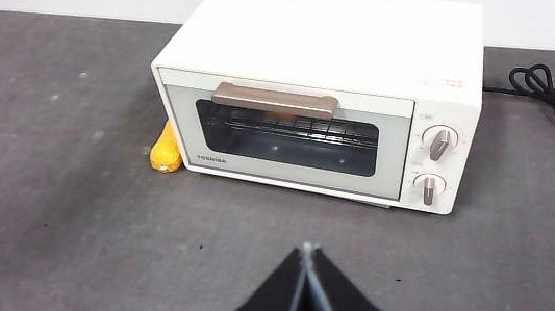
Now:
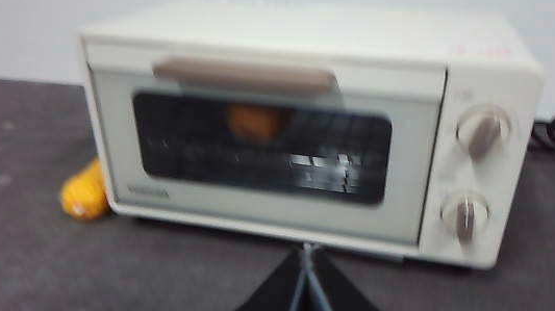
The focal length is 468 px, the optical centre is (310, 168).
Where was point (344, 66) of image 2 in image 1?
[344, 93]
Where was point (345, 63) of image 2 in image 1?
[344, 92]
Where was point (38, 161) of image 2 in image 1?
[118, 116]
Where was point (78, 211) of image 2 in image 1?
[163, 168]
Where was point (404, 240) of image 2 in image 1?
[389, 197]
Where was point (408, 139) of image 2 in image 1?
[390, 140]
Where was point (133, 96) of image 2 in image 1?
[196, 102]
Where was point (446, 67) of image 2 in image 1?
[413, 100]
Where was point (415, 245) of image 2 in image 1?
[397, 200]
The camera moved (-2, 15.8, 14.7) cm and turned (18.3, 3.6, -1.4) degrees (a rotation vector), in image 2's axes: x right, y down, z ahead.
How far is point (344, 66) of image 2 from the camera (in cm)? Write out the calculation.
Same point in image 1: (344, 93)
Lens distortion: small
Corrected for the turn = (344, 93) rotated by (-18.3, -3.6, 1.4) degrees = (314, 244)
Disparity in y = 244 - 66 = 178 px
Pixels from centre = 244 - 168 = 76 px
Depth = (focal length * move down - pixels from centre * move ahead) / disparity = (468 * 15.8 - 76 * 14.7) / 178 = (7394.4 - 1117.2) / 178 = 6277.2 / 178 = 35.3 cm
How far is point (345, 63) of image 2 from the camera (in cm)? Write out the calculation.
Same point in image 1: (344, 92)
Lens distortion: small
Corrected for the turn = (344, 92) rotated by (-18.3, -3.6, 1.4) degrees = (314, 243)
Disparity in y = 243 - 63 = 180 px
Pixels from centre = 243 - 168 = 75 px
Depth = (focal length * move down - pixels from centre * move ahead) / disparity = (468 * 15.8 - 75 * 14.7) / 180 = (7394.4 - 1102.5) / 180 = 6291.9 / 180 = 35.0 cm
